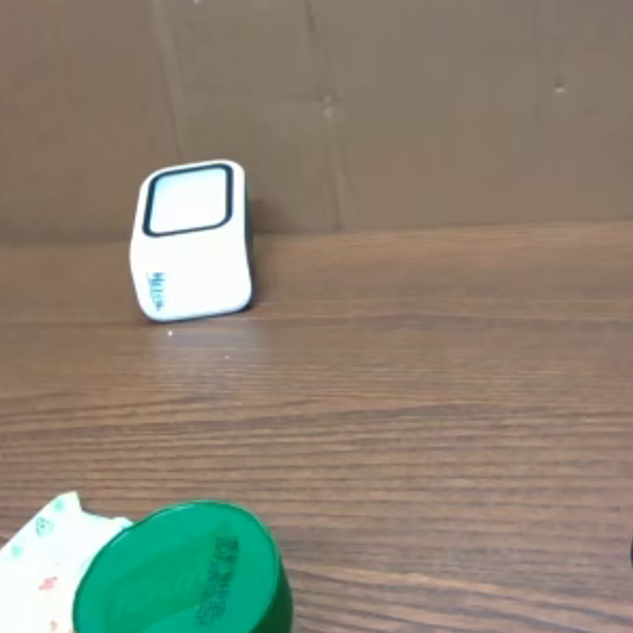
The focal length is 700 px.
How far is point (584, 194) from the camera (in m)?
0.583
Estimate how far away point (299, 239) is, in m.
0.655
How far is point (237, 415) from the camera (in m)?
0.423
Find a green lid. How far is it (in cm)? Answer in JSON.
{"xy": [185, 582], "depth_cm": 21.4}
